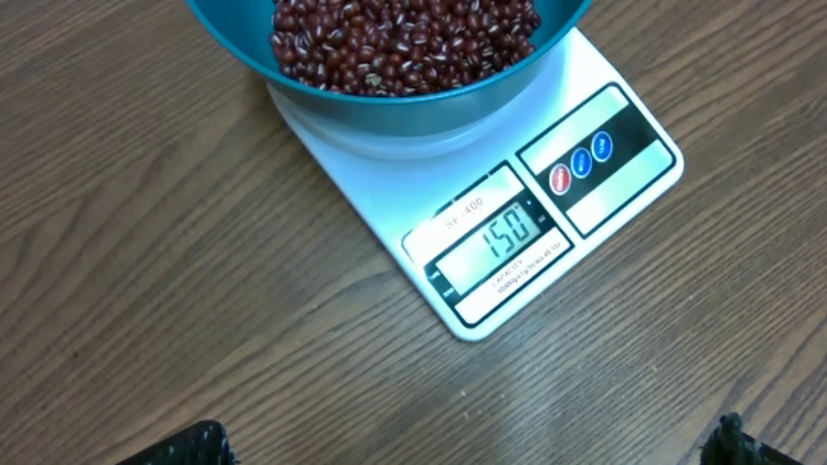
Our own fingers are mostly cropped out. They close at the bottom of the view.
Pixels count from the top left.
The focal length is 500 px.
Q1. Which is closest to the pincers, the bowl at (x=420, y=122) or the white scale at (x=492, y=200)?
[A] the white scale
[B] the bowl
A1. [B]

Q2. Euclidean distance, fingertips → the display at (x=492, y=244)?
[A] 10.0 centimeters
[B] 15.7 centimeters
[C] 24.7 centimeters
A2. [B]

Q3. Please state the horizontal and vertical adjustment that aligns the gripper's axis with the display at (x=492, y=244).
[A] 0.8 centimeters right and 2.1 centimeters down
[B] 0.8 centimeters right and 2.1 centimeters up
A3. [A]

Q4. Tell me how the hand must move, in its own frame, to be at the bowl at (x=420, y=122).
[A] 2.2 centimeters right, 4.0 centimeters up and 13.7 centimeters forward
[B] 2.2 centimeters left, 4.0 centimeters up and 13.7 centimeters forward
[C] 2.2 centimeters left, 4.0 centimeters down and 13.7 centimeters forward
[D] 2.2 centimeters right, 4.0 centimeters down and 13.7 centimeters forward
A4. [B]

